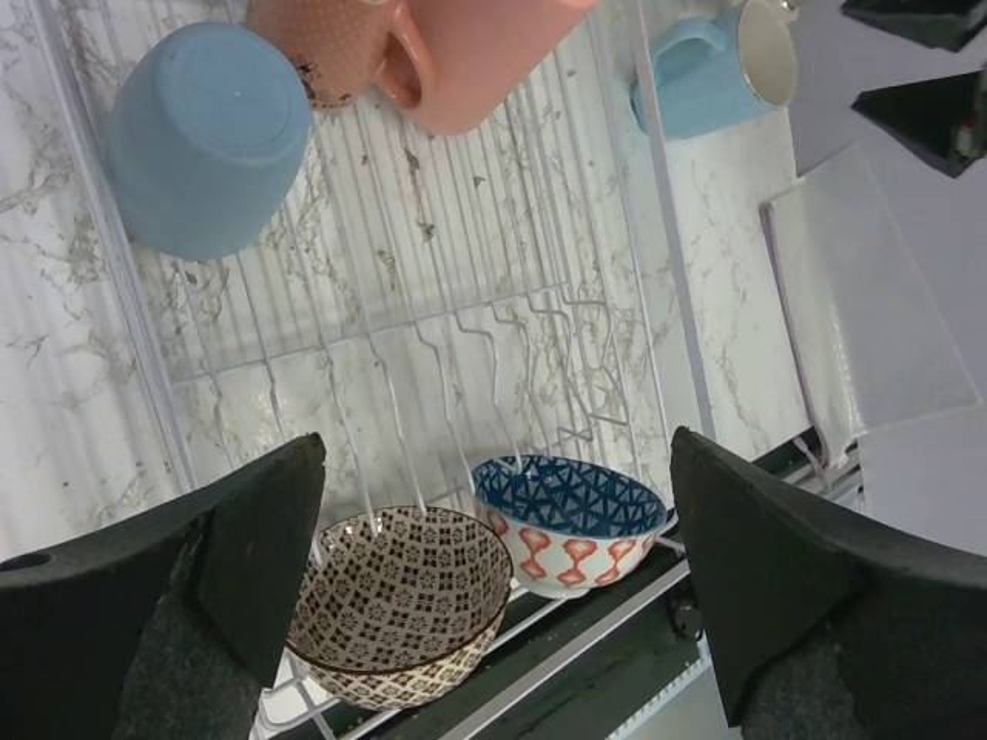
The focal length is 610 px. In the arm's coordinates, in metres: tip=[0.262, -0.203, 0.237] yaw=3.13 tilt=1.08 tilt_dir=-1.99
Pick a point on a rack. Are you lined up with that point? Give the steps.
Rack: pixel (451, 304)
Where the gripper would land if lowered vertically: (254, 430)
Error right in the picture ≈ 0.125 m
Error up in the picture ≈ 0.082 m
Picture right, in the arm's axes = (cos(yaw), sin(yaw)) = (cos(3.13), sin(3.13)) = (-1.000, 0.012)
Picture up, in the arm's axes = (-sin(yaw), cos(yaw)) = (-0.012, -1.000)
Move = error right × picture right + error up × picture up = 0.125 × (-1.000, 0.012) + 0.082 × (-0.012, -1.000) = (-0.126, -0.081) m
Goal = tip + move = (0.262, -0.203) + (-0.126, -0.081) = (0.136, -0.284) m
Distance to move = √((-0.126)² + (-0.081)²) = 0.150 m
Lined up (within 0.02 m)? 0.150 ≥ 0.02, so no
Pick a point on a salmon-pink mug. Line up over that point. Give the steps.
Salmon-pink mug: pixel (344, 45)
Where the gripper would land if lowered vertically: (254, 430)
Error right in the picture ≈ 0.014 m
Error up in the picture ≈ 0.182 m
Picture right, in the arm's axes = (cos(yaw), sin(yaw)) = (cos(3.13), sin(3.13)) = (-1.000, 0.012)
Picture up, in the arm's axes = (-sin(yaw), cos(yaw)) = (-0.012, -1.000)
Move = error right × picture right + error up × picture up = 0.014 × (-1.000, 0.012) + 0.182 × (-0.012, -1.000) = (-0.016, -0.182) m
Goal = tip + move = (0.262, -0.203) + (-0.016, -0.182) = (0.246, -0.385) m
Distance to move = √((-0.016)² + (-0.182)²) = 0.183 m
Lined up before moving (within 0.02 m)? 0.183 ≥ 0.02, so no
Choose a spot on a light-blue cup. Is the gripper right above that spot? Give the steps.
Light-blue cup: pixel (207, 130)
Where the gripper would land if lowered vertically: (254, 430)
Error right in the picture ≈ -0.050 m
Error up in the picture ≈ 0.107 m
Picture right, in the arm's axes = (cos(yaw), sin(yaw)) = (cos(3.13), sin(3.13)) = (-1.000, 0.012)
Picture up, in the arm's axes = (-sin(yaw), cos(yaw)) = (-0.012, -1.000)
Move = error right × picture right + error up × picture up = -0.050 × (-1.000, 0.012) + 0.107 × (-0.012, -1.000) = (0.049, -0.108) m
Goal = tip + move = (0.262, -0.203) + (0.049, -0.108) = (0.311, -0.311) m
Distance to move = √(0.049² + (-0.108)²) = 0.119 m
Lined up (within 0.02 m)? 0.119 ≥ 0.02, so no
